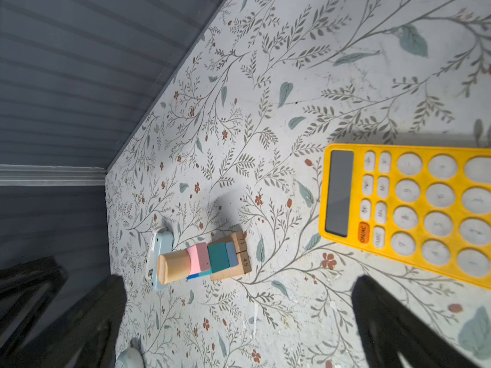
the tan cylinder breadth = 3.8 centimetres.
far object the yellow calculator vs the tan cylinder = The tan cylinder.
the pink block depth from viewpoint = 27.3 centimetres.
